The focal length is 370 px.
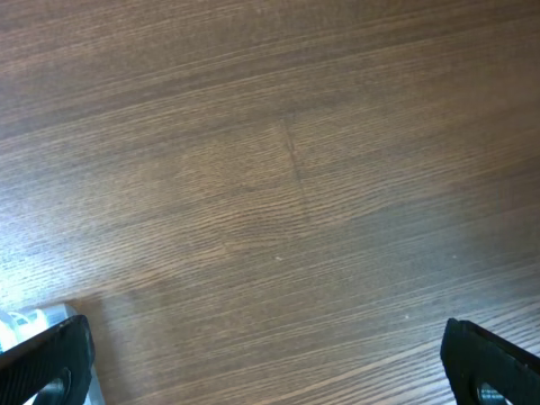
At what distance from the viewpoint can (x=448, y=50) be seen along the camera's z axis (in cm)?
33.8

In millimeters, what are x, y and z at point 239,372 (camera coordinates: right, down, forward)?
(-25, 137, 294)

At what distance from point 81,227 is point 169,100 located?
0.423ft

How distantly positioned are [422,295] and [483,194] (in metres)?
0.107

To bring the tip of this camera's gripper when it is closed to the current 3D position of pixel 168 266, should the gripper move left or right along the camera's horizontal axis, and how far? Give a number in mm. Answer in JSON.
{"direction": "left", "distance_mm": 85}

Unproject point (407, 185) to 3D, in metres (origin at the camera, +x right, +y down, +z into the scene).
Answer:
(0.122, -0.015, 0.320)

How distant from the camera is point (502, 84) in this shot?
337 mm

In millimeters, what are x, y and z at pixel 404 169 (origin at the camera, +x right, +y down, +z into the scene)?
(120, -29, 321)

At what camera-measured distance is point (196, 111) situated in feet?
1.040

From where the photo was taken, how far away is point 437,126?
1.076 ft

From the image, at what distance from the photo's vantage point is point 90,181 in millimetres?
305

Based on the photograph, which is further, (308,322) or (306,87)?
(306,87)

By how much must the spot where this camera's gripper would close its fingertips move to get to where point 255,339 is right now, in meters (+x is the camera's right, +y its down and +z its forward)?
(-0.013, 0.077, 0.203)

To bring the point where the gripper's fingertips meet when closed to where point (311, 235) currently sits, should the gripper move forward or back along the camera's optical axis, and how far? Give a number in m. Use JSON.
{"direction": "forward", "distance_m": 0.215}

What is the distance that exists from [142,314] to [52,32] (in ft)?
0.836

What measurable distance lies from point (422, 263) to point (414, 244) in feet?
0.058

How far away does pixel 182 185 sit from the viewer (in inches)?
12.16

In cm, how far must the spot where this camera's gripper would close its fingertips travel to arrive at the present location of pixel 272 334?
21.7

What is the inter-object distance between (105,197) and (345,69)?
23.8 centimetres

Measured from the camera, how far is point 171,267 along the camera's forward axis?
0.986 feet

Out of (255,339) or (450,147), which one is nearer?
(255,339)

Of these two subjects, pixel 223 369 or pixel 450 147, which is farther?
pixel 450 147

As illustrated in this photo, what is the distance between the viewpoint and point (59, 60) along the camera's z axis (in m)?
0.315

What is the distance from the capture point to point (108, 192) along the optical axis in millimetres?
305

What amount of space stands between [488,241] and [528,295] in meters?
0.058
